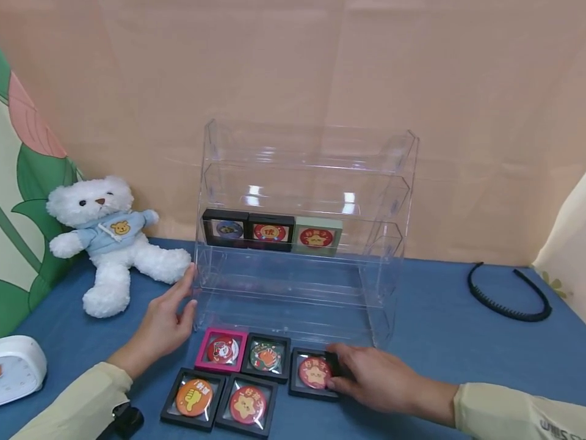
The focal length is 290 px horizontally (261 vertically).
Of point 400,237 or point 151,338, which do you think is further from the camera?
point 400,237

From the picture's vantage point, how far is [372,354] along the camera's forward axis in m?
0.401

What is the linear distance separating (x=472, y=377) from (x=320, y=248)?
30.6cm

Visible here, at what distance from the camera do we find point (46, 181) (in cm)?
51.2

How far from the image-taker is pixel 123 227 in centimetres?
55.2

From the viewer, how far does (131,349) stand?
1.157 ft

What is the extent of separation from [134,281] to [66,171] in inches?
11.47

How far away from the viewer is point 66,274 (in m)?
0.558

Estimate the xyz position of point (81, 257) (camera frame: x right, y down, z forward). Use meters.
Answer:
(-0.473, 0.095, 0.602)

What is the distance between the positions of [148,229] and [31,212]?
9.41 inches

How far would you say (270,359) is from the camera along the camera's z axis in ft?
1.487

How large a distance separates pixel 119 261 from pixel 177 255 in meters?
0.117

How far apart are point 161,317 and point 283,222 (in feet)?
0.743

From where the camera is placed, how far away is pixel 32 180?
48.0 cm

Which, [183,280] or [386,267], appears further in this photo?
[386,267]

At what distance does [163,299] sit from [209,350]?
13.3 cm

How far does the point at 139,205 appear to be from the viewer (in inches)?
25.48

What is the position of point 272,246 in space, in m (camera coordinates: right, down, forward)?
(-0.036, 0.050, 0.485)

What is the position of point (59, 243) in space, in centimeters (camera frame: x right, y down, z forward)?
(-42.1, 4.7, 48.0)

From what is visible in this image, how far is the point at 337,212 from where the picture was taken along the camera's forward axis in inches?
23.70

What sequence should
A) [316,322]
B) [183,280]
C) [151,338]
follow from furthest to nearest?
1. [316,322]
2. [183,280]
3. [151,338]

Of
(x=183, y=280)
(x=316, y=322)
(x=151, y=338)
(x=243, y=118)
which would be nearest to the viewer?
(x=151, y=338)

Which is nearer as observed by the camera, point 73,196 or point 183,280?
point 183,280
